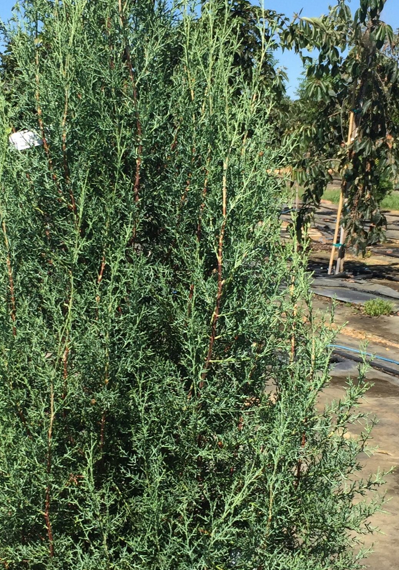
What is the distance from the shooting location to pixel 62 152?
3.21 metres

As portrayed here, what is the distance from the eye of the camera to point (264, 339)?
327 cm

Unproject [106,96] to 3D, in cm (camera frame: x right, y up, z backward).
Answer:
(-38, 76, -321)

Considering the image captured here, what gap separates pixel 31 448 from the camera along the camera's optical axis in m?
3.10

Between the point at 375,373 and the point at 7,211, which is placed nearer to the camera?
the point at 7,211

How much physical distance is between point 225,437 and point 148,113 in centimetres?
134

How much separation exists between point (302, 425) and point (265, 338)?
1.28 ft

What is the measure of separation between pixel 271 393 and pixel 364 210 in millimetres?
14754

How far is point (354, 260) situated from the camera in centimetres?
1996

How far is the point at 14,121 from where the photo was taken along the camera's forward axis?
341 cm

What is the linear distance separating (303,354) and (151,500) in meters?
0.87

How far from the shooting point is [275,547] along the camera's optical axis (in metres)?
3.25

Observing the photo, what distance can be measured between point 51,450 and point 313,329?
120cm

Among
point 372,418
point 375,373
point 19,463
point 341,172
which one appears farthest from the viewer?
point 341,172

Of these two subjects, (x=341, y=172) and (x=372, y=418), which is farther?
(x=341, y=172)

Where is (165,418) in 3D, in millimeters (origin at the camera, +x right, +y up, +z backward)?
(-138, -522, -3133)

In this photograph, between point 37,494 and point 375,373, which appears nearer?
point 37,494

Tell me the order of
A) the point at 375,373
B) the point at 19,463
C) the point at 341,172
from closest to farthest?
the point at 19,463, the point at 375,373, the point at 341,172

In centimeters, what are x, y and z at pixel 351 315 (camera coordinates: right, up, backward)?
(274, -54, -1470)

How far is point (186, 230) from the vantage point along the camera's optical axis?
3247 mm

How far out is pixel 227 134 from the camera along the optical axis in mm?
3126

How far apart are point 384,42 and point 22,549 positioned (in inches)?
601

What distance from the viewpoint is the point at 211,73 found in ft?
10.5
